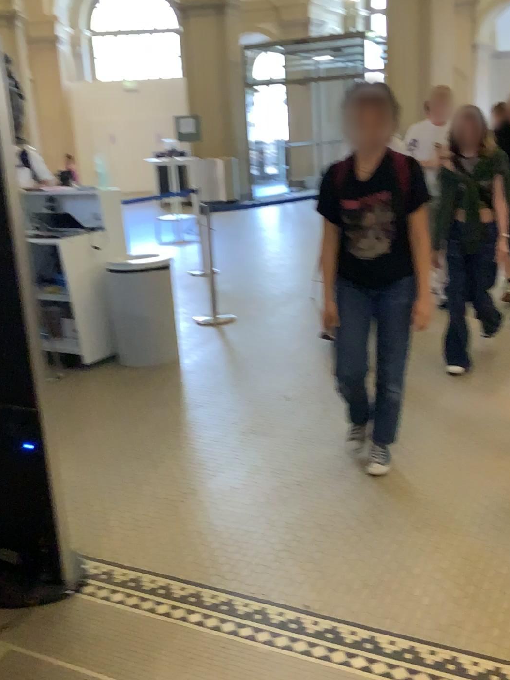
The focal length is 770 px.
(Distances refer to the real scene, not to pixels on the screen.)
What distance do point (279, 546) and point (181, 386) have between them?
77.7 inches

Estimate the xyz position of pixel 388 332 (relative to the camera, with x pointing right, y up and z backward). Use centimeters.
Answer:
(58, 3, -333)

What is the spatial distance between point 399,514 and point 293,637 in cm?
87

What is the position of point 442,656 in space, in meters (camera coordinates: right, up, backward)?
(0.55, -0.93, -2.24)

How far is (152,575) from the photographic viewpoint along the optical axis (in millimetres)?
2747

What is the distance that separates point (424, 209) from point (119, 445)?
1.89 meters

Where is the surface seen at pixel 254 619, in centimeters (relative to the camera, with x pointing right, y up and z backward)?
(0, -90, -247)

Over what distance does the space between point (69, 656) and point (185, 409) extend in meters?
2.10

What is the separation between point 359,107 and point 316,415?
175cm

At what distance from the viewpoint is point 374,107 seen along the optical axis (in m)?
3.02

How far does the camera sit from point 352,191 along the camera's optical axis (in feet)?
10.4

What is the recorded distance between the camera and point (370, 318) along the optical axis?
11.0 feet

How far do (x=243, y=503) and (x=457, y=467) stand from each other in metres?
0.99

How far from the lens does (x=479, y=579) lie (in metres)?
2.59

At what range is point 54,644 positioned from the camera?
242 centimetres

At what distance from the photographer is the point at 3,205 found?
7.78 feet

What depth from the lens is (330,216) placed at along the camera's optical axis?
3.24 metres

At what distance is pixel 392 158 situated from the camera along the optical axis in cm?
313
